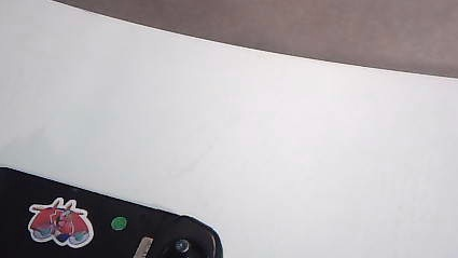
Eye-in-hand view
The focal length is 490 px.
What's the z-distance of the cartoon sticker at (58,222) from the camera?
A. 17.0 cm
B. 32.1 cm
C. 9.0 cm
B. 32.1 cm
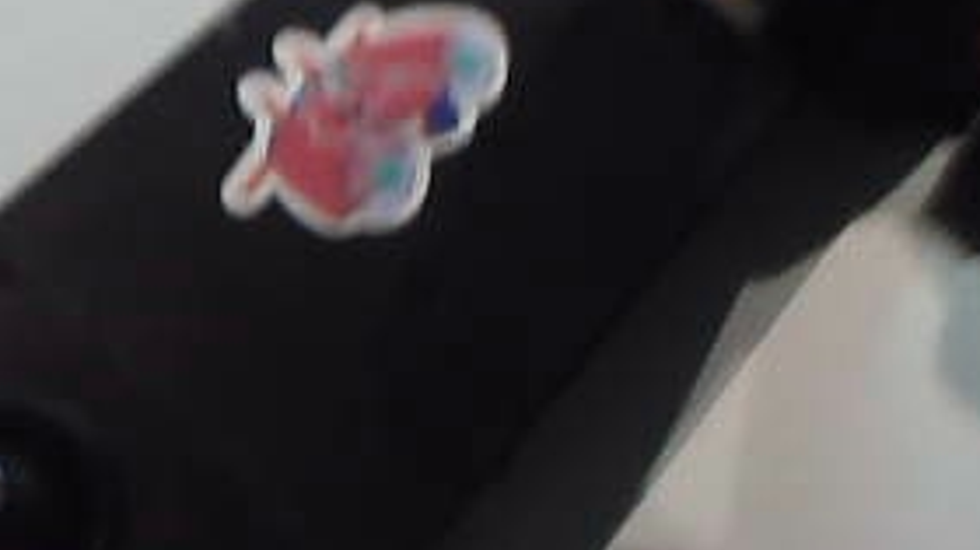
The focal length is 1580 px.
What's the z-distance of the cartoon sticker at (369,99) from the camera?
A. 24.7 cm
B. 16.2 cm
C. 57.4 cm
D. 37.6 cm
A. 24.7 cm
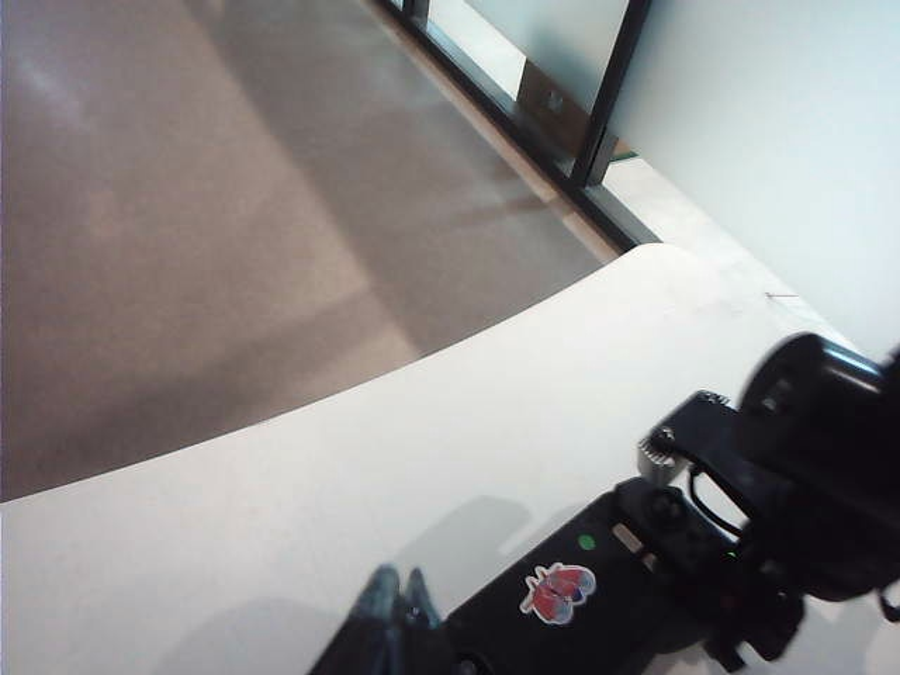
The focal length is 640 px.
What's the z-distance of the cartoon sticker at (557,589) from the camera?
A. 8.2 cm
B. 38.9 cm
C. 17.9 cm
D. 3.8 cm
B. 38.9 cm
